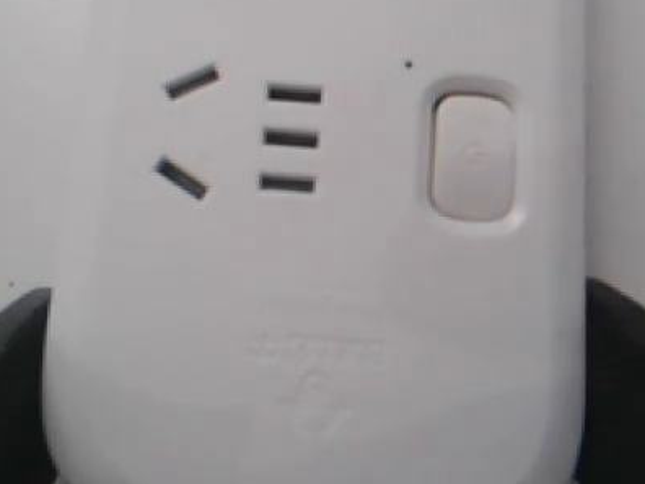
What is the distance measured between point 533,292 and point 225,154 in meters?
0.045

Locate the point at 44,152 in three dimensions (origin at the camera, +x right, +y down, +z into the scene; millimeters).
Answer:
(-48, -16, 138)

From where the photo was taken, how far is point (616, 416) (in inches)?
4.32

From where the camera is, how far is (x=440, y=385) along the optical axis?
0.105 meters

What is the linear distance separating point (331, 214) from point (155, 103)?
1.11 inches

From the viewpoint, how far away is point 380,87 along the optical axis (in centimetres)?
10.9

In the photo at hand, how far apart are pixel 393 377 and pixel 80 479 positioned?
41 millimetres

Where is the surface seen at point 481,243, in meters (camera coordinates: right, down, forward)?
(0.021, 0.000, 0.108)

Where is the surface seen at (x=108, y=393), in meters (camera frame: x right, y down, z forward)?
(-0.027, 0.019, 0.102)

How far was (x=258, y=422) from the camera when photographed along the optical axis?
103 millimetres

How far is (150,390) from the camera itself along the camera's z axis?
10.2 cm

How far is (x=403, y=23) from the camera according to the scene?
0.363ft

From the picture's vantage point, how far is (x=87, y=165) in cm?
10.6

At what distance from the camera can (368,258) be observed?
0.106m

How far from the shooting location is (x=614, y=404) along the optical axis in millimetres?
109

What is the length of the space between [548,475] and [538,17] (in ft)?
0.201

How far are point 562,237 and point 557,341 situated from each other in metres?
0.014

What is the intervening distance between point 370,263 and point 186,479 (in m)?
0.035
